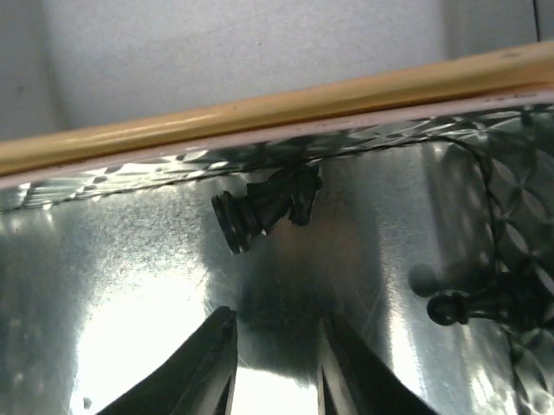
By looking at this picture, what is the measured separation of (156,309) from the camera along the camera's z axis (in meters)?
0.111

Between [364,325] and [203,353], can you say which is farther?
[364,325]

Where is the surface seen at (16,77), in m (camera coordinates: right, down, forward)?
(-0.086, -0.043, 0.111)

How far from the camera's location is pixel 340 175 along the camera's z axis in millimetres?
105

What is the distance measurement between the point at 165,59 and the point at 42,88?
0.140 ft

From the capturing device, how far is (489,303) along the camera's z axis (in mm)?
93

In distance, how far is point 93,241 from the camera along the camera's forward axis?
0.114 meters

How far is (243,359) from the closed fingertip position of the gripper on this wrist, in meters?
0.023

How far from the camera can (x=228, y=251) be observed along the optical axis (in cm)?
10.9

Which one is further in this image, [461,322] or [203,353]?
[461,322]

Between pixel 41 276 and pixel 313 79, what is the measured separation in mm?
112

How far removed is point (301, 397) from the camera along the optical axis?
106mm

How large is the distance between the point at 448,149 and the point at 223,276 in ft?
0.262

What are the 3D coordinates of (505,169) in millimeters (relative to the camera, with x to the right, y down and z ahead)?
(64, -10, 93)

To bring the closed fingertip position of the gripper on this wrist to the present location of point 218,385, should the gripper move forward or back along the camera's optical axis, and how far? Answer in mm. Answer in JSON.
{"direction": "back", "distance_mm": 23}

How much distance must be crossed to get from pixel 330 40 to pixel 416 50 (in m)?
0.026

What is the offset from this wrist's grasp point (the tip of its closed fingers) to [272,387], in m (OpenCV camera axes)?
(-0.003, 0.025, 0.011)

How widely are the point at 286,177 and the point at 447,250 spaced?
0.054 metres

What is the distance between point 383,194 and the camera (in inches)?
4.08

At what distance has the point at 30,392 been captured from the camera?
0.376ft

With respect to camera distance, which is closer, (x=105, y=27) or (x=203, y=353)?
(x=203, y=353)

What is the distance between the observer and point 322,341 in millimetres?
88

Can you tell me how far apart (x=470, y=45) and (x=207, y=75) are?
0.078 m

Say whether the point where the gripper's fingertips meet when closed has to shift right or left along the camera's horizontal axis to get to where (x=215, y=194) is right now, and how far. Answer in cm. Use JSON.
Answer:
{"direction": "left", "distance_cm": 2.1}

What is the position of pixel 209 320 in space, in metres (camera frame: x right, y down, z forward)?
(-0.015, 0.026, 0.078)
